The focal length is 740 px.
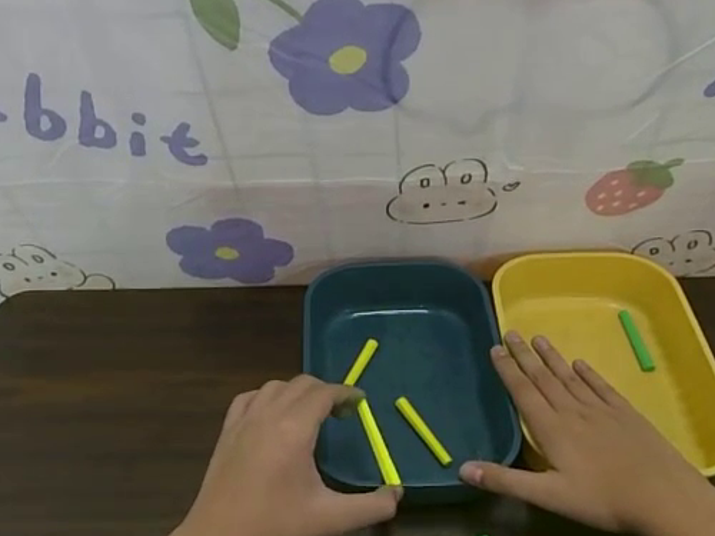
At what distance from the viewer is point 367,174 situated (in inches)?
24.04

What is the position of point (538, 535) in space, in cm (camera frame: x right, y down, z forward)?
(13.6, 22.3, 57.5)

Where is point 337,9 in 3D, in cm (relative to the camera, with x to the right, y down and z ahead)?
(-1.4, -18.9, 48.6)

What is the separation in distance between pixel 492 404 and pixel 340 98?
0.315 m

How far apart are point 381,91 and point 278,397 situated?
0.830 ft

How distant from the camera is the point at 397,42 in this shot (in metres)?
0.505

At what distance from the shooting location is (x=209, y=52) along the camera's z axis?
51.6cm

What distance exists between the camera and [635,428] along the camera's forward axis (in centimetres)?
54.1

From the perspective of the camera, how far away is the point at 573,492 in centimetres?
50.6

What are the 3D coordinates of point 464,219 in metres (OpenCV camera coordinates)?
(0.095, -0.049, 0.665)

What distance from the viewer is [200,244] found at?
2.324ft

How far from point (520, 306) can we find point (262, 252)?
263mm

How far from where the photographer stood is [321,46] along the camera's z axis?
0.509 metres

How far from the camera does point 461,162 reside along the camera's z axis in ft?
1.995

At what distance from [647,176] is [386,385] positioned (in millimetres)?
298

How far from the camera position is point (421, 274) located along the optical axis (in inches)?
29.98
